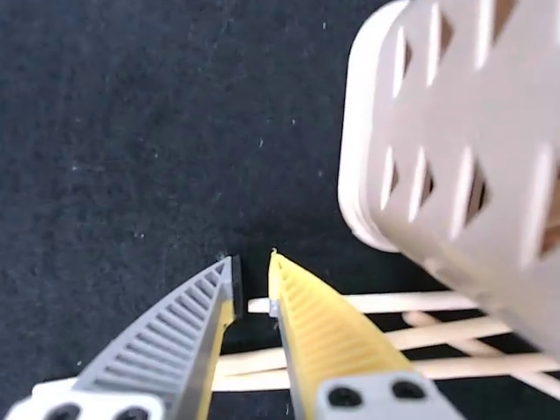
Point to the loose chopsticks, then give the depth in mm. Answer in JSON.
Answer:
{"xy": [394, 303], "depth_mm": 120}

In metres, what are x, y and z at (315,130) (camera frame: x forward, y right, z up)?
(0.112, 0.010, 0.022)

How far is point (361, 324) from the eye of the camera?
3.87 inches

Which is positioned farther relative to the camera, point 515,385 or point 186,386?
point 515,385

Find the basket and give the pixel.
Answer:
(456, 157)

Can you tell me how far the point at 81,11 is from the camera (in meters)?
0.102

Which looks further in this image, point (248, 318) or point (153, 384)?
point (248, 318)

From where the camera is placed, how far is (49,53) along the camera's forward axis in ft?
0.340

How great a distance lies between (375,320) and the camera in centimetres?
12.5

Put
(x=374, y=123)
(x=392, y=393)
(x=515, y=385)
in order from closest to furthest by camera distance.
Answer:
(x=392, y=393) → (x=374, y=123) → (x=515, y=385)

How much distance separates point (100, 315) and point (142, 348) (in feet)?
0.122

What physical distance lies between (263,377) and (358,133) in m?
0.077

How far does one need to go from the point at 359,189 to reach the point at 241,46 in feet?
0.166

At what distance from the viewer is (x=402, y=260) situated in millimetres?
121

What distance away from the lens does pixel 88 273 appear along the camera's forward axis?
115mm

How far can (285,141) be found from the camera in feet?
0.368

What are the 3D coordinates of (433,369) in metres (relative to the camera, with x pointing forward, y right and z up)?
(0.127, 0.047, -0.049)

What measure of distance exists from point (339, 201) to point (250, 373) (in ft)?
0.192

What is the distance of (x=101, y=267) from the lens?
4.53 inches
